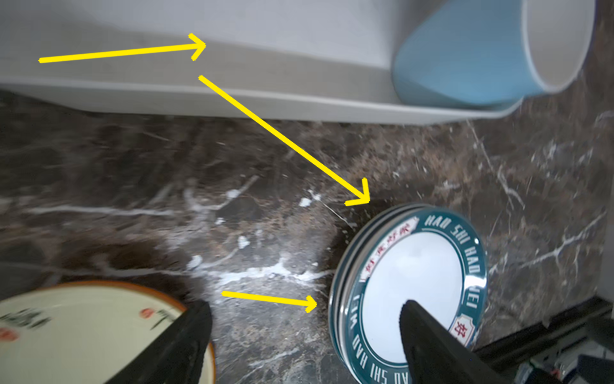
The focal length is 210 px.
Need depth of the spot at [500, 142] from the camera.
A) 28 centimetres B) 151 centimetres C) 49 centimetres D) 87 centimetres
A
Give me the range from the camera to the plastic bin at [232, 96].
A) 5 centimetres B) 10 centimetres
B
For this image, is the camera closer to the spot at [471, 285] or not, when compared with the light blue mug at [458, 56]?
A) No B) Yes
A
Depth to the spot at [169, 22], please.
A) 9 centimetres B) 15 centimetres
B
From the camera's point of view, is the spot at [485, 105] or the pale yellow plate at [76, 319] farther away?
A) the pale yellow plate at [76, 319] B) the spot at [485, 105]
B
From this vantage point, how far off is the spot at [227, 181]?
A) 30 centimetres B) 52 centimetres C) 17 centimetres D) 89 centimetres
C
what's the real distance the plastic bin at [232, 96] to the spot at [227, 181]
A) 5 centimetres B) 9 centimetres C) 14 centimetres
B
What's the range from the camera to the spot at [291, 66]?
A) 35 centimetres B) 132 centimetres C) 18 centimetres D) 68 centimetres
C
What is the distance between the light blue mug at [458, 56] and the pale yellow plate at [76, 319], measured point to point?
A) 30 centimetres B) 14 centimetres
A
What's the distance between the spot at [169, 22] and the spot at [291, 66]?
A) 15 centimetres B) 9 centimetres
B
